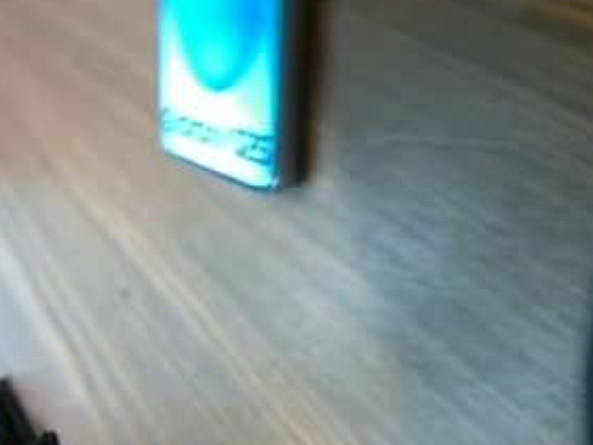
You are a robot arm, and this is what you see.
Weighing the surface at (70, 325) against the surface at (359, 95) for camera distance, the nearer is the surface at (359, 95).
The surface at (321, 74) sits 181 millimetres from the camera.
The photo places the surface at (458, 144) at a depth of 148 millimetres.
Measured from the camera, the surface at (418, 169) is 159 millimetres away.
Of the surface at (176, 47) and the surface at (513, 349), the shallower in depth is the surface at (513, 349).
